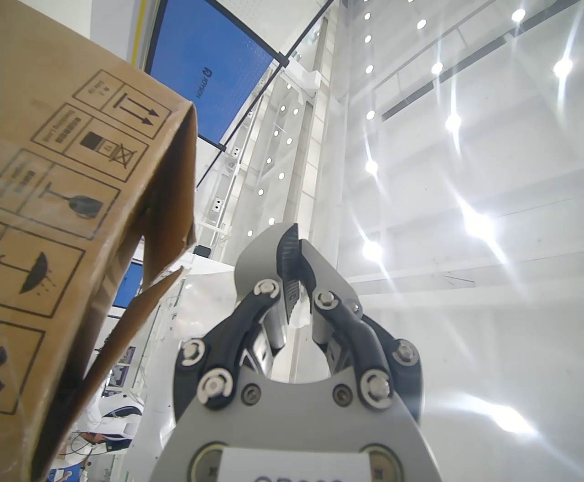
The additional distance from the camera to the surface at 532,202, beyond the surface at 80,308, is 261.5 centimeters.
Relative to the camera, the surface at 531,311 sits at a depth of 255.4 centimeters.
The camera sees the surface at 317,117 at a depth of 621.2 centimeters.
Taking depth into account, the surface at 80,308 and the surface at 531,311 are 406.3 centimeters apart.
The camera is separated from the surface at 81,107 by 12.1 centimeters.
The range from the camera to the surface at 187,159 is 17.2 centimeters.
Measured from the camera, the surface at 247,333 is 7.7 centimeters away.
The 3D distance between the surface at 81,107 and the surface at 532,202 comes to 422.9 centimeters.
